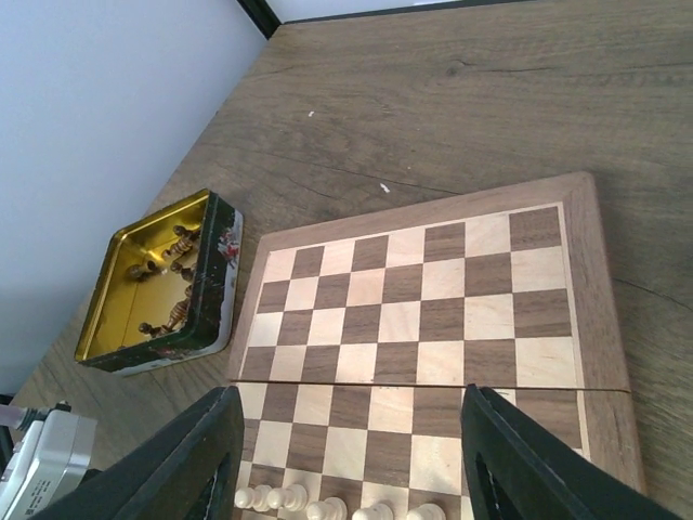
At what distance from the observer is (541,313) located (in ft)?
0.82

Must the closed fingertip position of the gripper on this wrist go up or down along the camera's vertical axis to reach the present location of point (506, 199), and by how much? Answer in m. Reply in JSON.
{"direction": "up", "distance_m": 0.077}

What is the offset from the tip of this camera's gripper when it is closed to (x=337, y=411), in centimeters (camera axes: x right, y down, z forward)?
(-0.6, 6.9, 19.5)

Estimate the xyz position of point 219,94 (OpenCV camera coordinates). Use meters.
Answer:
(-0.216, -0.285, 0.726)

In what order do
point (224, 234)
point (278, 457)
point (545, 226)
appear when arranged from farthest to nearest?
point (224, 234) → point (278, 457) → point (545, 226)

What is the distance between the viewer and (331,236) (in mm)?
370

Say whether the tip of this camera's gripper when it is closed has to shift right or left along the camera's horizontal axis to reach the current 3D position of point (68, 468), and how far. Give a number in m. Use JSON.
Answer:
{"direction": "left", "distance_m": 0.139}

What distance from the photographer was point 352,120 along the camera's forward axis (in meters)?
0.47

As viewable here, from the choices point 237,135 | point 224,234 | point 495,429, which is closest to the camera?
point 495,429

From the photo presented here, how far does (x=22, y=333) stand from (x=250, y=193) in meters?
0.43

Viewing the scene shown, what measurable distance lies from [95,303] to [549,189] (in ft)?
1.56

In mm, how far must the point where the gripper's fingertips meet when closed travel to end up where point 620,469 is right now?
179

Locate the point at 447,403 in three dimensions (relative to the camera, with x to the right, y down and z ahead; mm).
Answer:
(62, 87, 255)

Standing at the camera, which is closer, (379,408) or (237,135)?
(379,408)

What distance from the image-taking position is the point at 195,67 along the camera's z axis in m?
0.69

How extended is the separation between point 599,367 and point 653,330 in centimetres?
4.7

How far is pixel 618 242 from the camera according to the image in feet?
0.89

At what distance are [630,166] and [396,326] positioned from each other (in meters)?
0.20

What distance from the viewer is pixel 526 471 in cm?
6.3

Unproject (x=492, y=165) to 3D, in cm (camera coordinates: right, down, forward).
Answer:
(12.2, -7.8, 34.9)

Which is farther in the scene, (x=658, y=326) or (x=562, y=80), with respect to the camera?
(x=562, y=80)

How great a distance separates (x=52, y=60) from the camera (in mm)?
554

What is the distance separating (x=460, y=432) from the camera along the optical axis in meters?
0.24

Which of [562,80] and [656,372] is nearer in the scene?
[656,372]

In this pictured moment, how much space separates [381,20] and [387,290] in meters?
0.40

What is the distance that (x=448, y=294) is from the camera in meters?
0.29

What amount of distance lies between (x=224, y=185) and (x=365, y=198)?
22.7 cm
